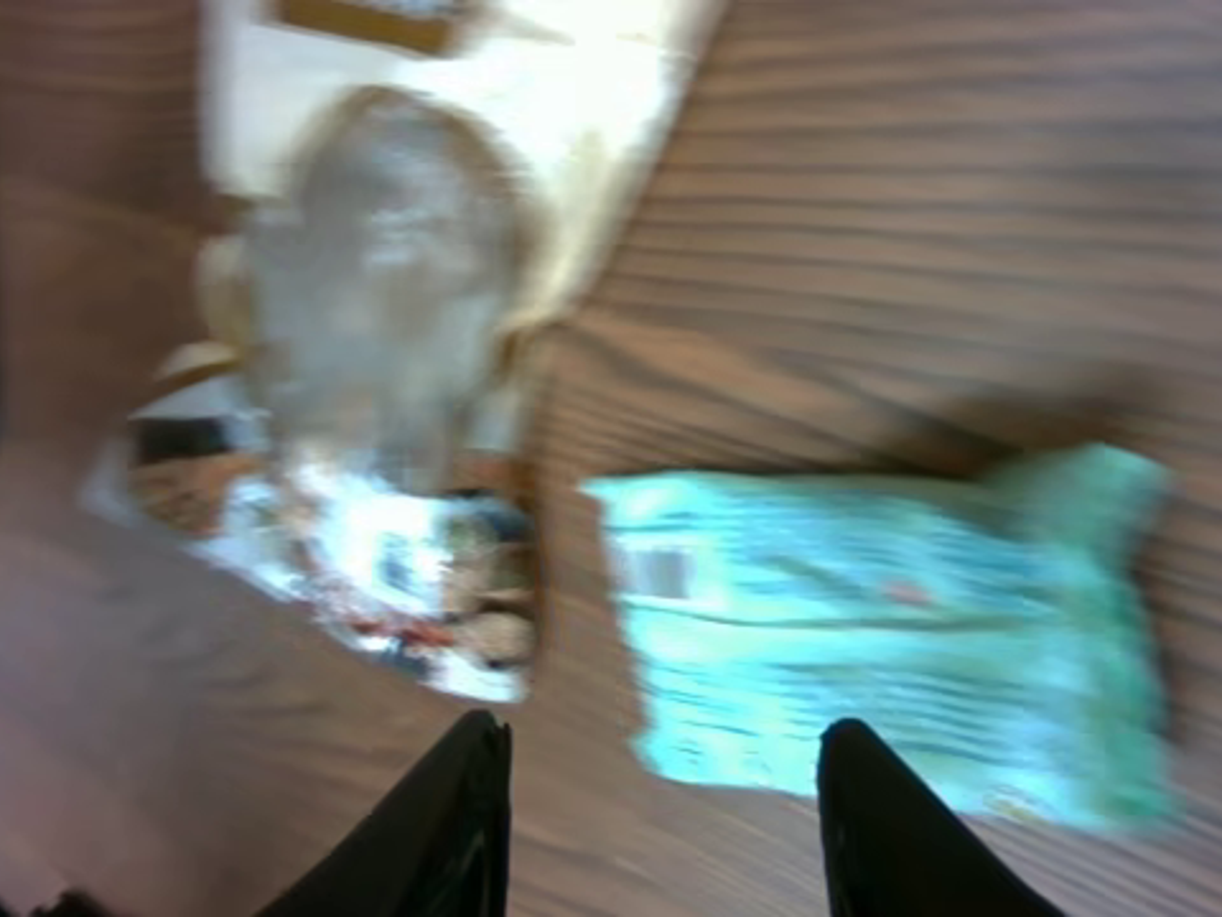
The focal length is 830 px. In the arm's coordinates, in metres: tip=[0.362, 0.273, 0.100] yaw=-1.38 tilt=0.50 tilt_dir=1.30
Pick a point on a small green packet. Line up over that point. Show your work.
Small green packet: at (910, 602)
Going straight down, the gripper lands at: (872, 552)
Error right in the image ~ 0.008 m
Error up in the image ~ -0.010 m
Image right, in the arm's axes = (cos(yaw), sin(yaw)) = (cos(-1.38), sin(-1.38)) = (0.190, -0.982)
Image up, in the arm's axes = (-sin(yaw), cos(yaw)) = (0.982, 0.190)
Move = error right * image right + error up * image up = 0.008 * (0.190, -0.982) + (-0.010) * (0.982, 0.190) = (-0.008, -0.010) m
Goal = tip + move = (0.362, 0.273) + (-0.008, -0.010) = (0.354, 0.263) m
Length of the move = sqrt((-0.008)**2 + (-0.010)**2) = 0.013 m
Already lined up (within 0.02 m)? 0.013 < 0.02, so yes
